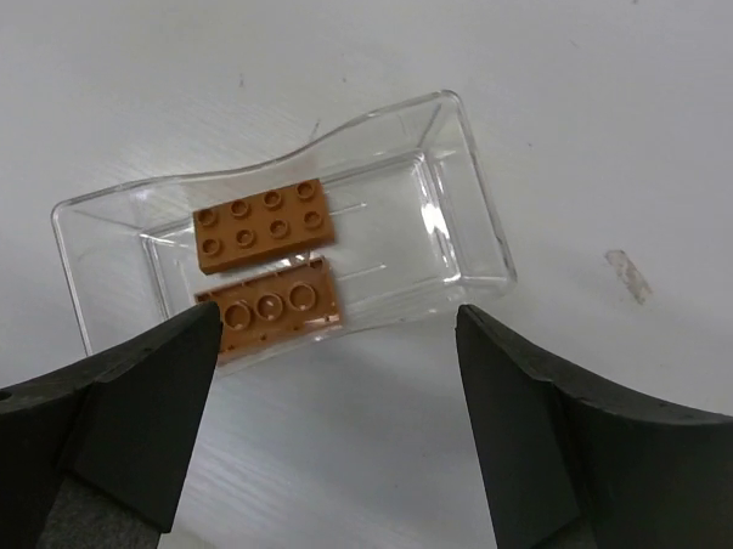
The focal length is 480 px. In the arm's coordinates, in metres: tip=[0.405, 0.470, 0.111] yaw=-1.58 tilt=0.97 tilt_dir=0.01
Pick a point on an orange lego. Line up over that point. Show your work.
Orange lego: at (272, 224)
Spot straight below the gripper: (348, 309)
Gap right in the image ≈ -0.034 m
Gap up in the image ≈ 0.040 m
Image right, in the arm's axes = (cos(yaw), sin(yaw)) = (cos(-1.58), sin(-1.58)) = (-0.009, -1.000)
Image up, in the arm's axes = (-sin(yaw), cos(yaw)) = (1.000, -0.009)
Move = gap right * image right + gap up * image up = -0.034 * (-0.009, -1.000) + 0.040 * (1.000, -0.009) = (0.040, 0.034) m
Target = tip + move = (0.405, 0.470) + (0.040, 0.034) = (0.445, 0.504) m
Distance to move = sqrt(0.040^2 + 0.034^2) = 0.052 m
Already lined up (within 0.02 m)? 0.052 >= 0.02, so no
